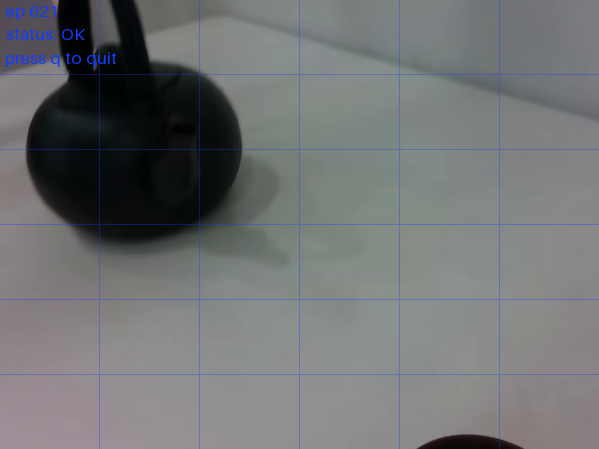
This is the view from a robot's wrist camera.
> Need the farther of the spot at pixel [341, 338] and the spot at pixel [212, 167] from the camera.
the spot at pixel [212, 167]
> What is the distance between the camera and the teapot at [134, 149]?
13.4 in
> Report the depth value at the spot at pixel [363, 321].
11.8 in
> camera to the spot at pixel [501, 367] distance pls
10.3 in
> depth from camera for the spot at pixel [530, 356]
10.4 in
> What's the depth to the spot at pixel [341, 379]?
10.6 in
